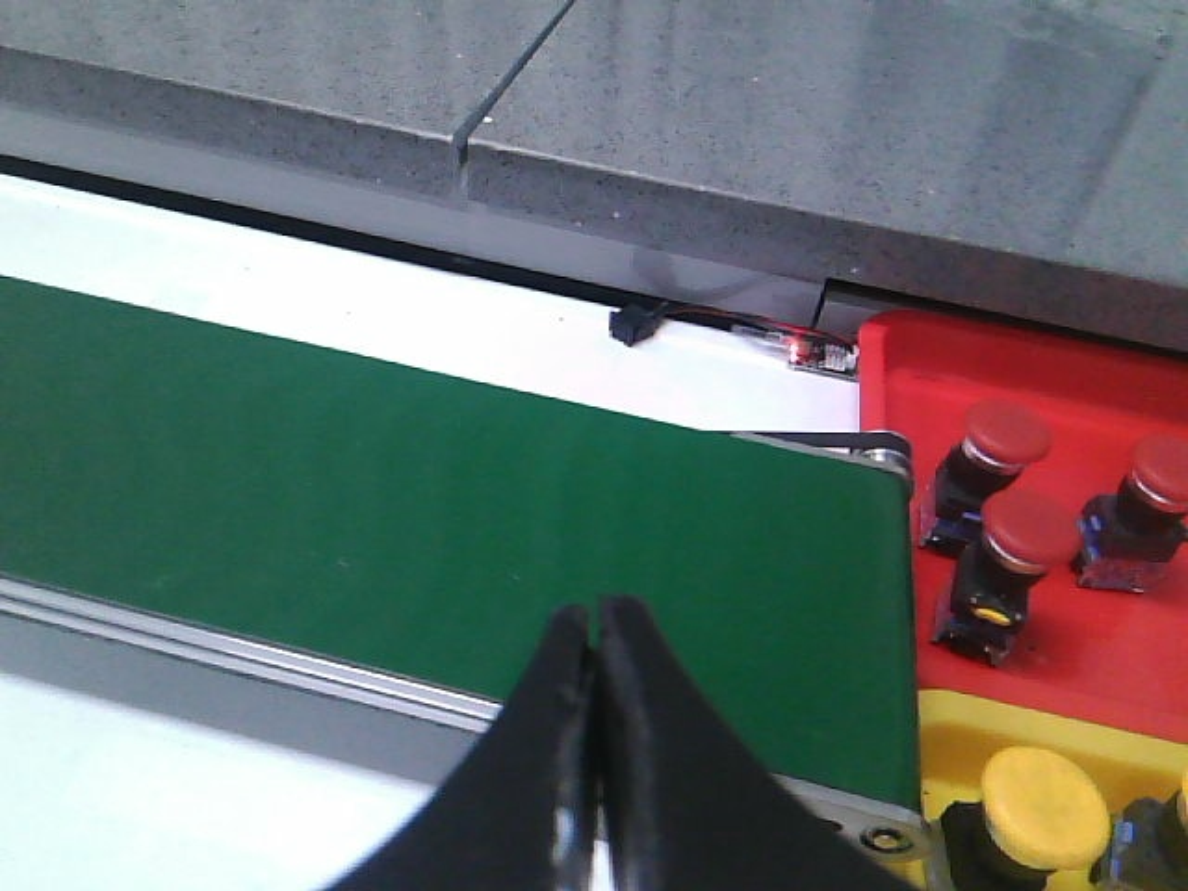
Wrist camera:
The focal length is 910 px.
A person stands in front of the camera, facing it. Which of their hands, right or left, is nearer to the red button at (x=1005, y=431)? left
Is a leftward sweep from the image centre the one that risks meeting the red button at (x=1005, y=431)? no
